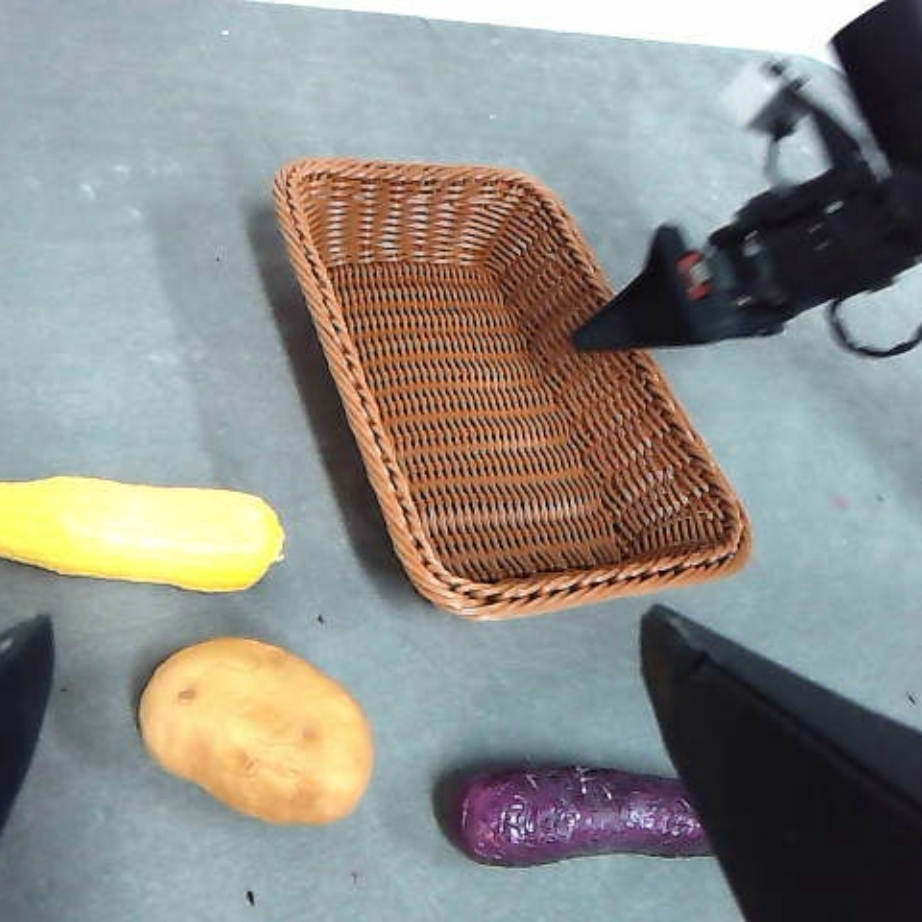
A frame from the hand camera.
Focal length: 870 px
1. After trading the spots of the potato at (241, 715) and the purple eggplant, which way would the potato have moved in the picture, right or left?
Right.
2. To have a horizontal scan of the image reach the purple eggplant before the potato, should it begin at the left or right edge?
Right.
